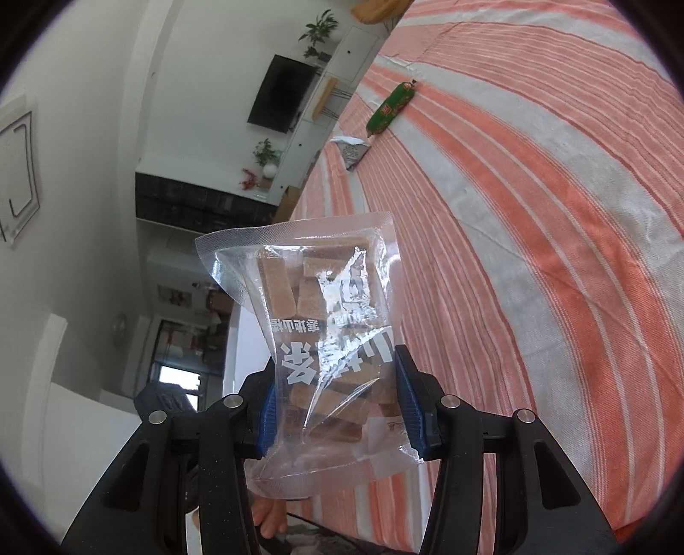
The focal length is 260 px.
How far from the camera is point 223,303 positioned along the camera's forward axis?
13.978ft

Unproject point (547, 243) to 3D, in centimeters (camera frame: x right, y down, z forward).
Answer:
(11.0, -2.1, 10.5)

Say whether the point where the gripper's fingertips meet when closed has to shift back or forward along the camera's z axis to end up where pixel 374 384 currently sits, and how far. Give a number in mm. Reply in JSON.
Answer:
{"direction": "back", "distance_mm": 25}

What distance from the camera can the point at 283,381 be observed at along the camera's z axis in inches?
3.81

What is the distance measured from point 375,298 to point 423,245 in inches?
4.31

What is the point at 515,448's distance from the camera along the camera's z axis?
5.2cm

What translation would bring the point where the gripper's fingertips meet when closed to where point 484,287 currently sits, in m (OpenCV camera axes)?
(0.087, -0.034, 0.012)

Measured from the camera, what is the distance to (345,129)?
0.466 m

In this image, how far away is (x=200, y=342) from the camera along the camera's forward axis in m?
5.035

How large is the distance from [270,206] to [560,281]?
3594 mm

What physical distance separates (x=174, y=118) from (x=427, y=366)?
3.576m

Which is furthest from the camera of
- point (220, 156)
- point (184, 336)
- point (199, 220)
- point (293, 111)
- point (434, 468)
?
point (184, 336)

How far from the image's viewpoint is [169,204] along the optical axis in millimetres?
3086

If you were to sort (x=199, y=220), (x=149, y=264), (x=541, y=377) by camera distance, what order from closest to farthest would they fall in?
(x=541, y=377) → (x=199, y=220) → (x=149, y=264)

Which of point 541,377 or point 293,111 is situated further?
point 293,111

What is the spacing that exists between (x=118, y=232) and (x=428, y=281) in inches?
161.99

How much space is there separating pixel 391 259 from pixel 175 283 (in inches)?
209.90

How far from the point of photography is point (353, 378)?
0.103 m

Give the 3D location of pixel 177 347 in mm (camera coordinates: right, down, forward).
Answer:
(-3516, 1416, 4852)

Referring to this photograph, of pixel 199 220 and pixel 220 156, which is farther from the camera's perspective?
pixel 199 220

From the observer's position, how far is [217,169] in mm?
2931

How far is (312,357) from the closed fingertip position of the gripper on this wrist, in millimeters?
30

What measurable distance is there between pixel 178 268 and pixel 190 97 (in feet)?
9.885

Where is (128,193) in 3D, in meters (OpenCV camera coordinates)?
(-2.876, -1.228, 2.602)

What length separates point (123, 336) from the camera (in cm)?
369.4

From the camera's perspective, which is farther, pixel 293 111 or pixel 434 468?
pixel 293 111

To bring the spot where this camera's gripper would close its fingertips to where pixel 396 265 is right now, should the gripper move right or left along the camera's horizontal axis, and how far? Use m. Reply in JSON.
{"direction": "right", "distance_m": 0.026}
